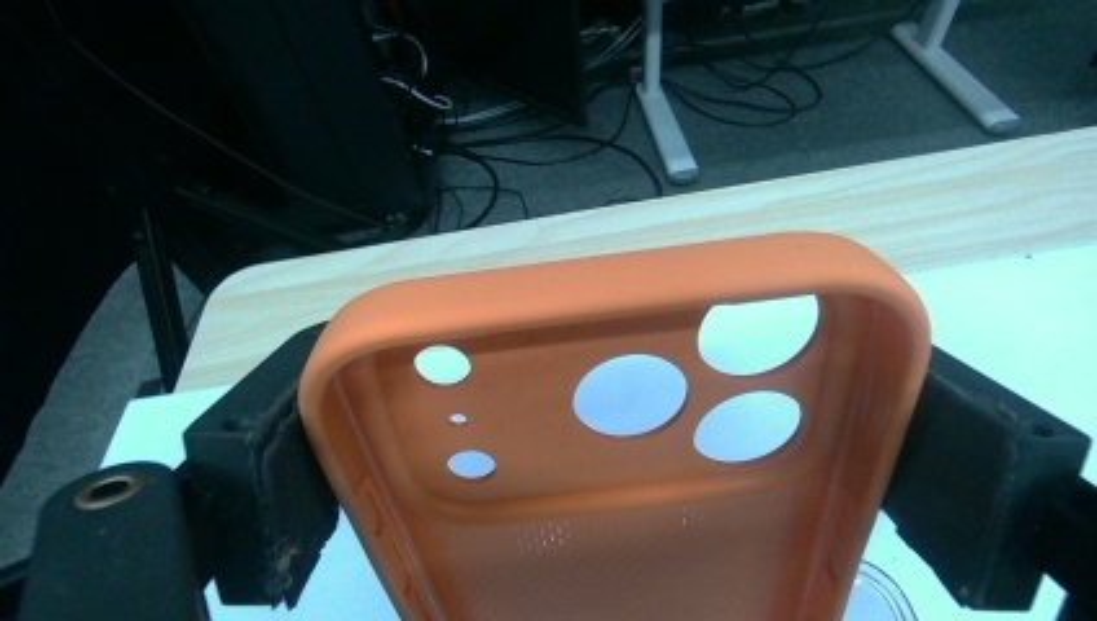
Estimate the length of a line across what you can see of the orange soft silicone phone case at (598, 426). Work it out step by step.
Real span ≈ 7.7 cm
Opposite edges: (306, 426), (906, 426)
Span in the image = 906 - 306 = 600 px
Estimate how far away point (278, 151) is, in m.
1.076
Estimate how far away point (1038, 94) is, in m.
1.351
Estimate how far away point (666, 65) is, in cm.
162.1
